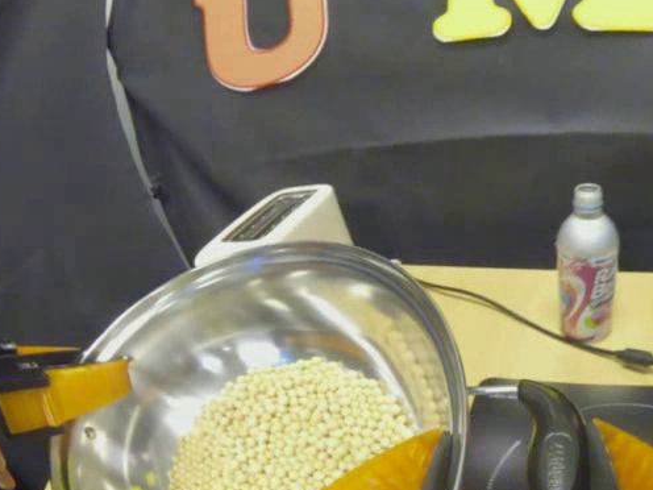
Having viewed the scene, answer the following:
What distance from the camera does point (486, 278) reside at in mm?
592

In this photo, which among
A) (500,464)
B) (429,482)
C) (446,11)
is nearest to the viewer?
(429,482)

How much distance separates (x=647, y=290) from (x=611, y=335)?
0.364 feet

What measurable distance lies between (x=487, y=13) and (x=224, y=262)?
0.53 meters

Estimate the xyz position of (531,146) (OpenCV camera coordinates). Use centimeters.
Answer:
(30.0, -17.6, 57.7)

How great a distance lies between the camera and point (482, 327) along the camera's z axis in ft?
1.63

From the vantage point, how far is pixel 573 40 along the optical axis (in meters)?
0.47

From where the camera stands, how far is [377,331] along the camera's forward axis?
238 mm

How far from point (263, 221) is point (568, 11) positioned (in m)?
0.55

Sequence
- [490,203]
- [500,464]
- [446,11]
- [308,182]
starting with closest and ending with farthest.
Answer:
[500,464] < [446,11] < [490,203] < [308,182]

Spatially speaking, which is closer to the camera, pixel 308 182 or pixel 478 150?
pixel 478 150

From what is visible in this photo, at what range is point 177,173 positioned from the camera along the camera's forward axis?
0.87 metres

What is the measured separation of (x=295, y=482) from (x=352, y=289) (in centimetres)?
13.2

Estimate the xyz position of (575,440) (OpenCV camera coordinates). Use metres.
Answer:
(0.071, 0.071, 0.102)

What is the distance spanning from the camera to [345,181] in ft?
2.48

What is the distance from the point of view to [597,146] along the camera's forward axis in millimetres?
520

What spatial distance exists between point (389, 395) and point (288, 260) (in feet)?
0.39

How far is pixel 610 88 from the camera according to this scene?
0.47 metres

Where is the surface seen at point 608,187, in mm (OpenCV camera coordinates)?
(420, -108, 536)

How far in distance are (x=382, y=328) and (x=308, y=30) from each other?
618 millimetres

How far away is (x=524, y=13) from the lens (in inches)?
19.22

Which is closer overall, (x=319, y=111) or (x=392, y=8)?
(x=392, y=8)
